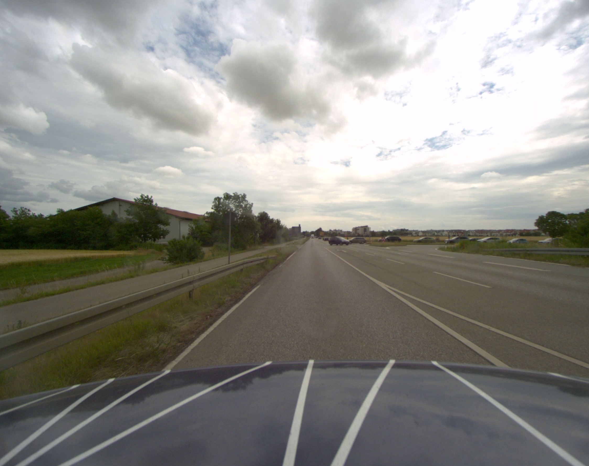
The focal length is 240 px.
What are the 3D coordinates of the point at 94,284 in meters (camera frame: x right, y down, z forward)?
(-8.24, 2.17, 10.53)

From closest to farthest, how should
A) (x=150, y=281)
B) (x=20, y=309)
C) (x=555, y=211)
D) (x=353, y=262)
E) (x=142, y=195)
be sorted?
(x=20, y=309)
(x=150, y=281)
(x=353, y=262)
(x=142, y=195)
(x=555, y=211)

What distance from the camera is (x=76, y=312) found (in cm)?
666

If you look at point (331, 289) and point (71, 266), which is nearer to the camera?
point (331, 289)

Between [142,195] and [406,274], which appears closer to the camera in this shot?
[406,274]

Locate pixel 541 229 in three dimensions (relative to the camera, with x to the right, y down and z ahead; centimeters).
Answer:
(6317, -93, 5646)

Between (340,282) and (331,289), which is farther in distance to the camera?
(340,282)

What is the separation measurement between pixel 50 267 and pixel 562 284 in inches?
1180

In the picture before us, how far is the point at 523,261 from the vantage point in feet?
40.1

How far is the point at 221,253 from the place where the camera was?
25706mm

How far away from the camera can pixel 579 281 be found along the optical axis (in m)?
6.96

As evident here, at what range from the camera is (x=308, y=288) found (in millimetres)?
7745

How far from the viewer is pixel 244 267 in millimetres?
9574

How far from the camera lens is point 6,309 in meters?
7.15

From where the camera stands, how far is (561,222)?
53.5m

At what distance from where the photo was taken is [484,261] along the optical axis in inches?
510

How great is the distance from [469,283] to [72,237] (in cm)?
4997

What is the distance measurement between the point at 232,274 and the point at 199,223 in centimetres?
4719

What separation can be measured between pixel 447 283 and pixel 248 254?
2155 cm

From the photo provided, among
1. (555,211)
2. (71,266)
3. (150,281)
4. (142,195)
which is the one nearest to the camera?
(150,281)

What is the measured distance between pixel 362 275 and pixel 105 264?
22.9 m

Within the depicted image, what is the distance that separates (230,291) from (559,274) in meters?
11.8

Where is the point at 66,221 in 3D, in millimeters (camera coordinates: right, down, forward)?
(-34538, -1629, 39317)
